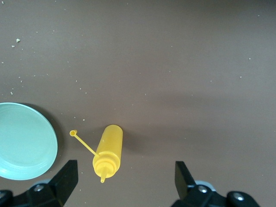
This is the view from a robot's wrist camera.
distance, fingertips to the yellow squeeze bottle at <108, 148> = 0.145 m
